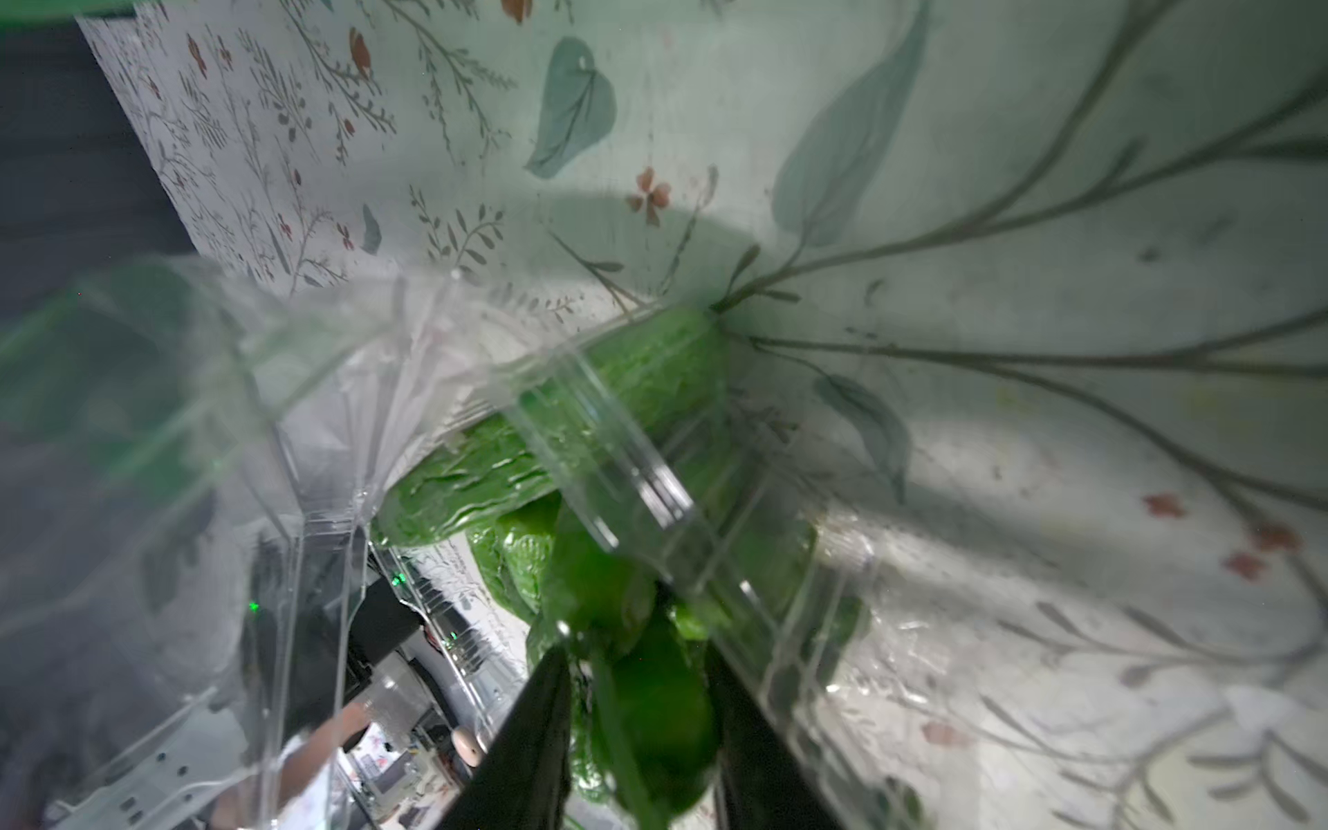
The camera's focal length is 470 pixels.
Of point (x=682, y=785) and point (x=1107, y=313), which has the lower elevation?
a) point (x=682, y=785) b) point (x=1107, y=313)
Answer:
b
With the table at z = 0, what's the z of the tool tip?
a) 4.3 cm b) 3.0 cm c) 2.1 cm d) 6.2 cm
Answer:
a
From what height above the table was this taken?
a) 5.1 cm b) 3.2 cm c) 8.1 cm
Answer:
c
